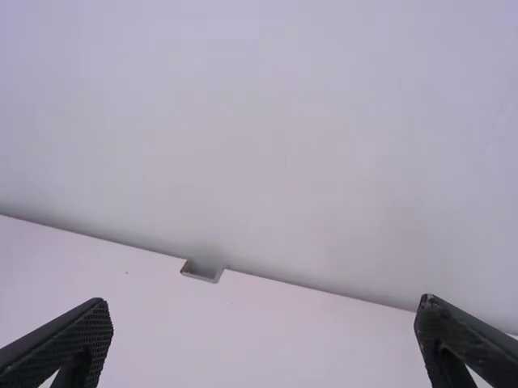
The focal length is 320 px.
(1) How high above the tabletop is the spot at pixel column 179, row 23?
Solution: It's 0.344 meters up.
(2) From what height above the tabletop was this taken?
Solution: It's 0.391 meters up.
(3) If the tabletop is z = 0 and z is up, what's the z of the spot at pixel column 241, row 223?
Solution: It's 0.084 meters up.
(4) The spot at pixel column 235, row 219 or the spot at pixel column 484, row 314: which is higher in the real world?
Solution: It's the spot at pixel column 235, row 219.
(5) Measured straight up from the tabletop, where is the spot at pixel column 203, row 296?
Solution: Its height is 0.000 meters.
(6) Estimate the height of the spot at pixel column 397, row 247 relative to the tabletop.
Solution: Its height is 0.100 meters.
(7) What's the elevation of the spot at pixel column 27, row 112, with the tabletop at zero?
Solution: Its height is 0.213 meters.
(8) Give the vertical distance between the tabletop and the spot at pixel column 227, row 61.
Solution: Its height is 0.309 meters.
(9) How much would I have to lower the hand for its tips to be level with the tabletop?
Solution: The tips are 0.307 meters up.
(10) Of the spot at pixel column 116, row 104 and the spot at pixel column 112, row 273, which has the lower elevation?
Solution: The spot at pixel column 112, row 273 is lower.
